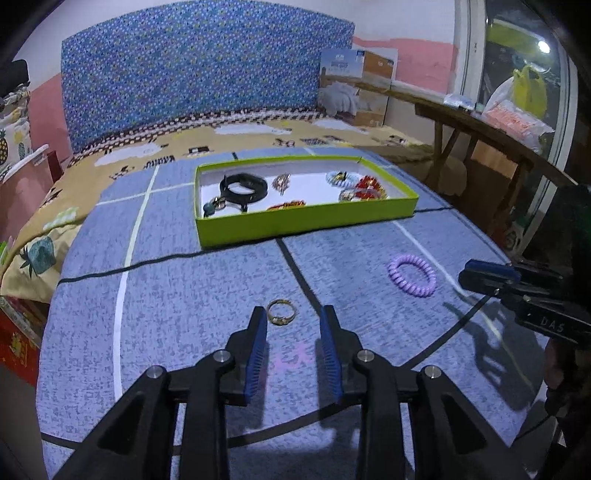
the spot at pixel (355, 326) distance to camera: 15.6 cm
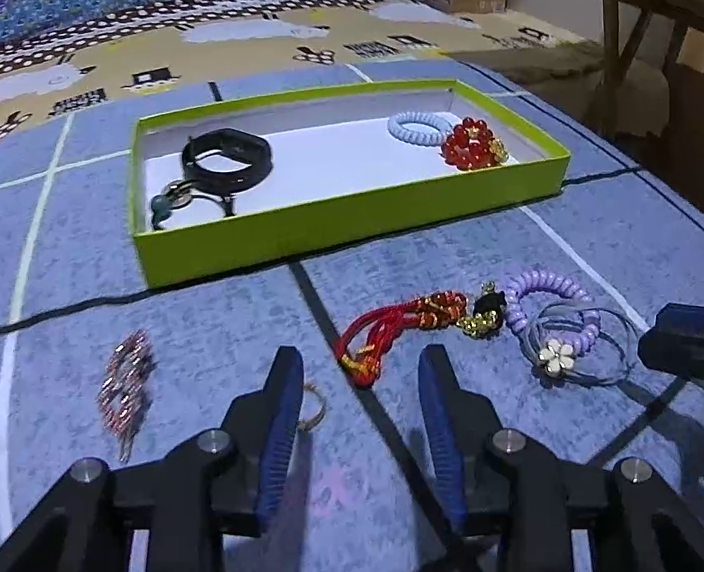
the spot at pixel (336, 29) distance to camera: 87.1 cm
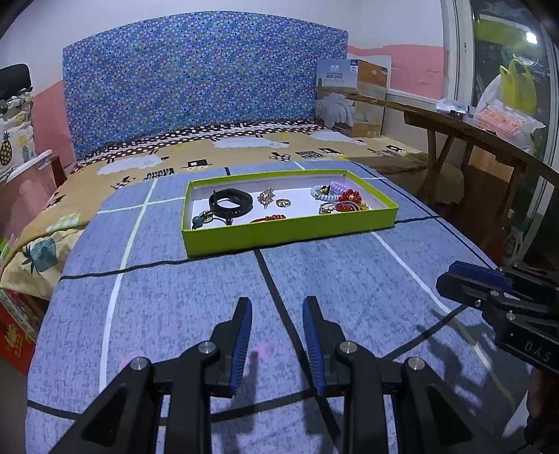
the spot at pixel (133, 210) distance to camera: 32.3 cm
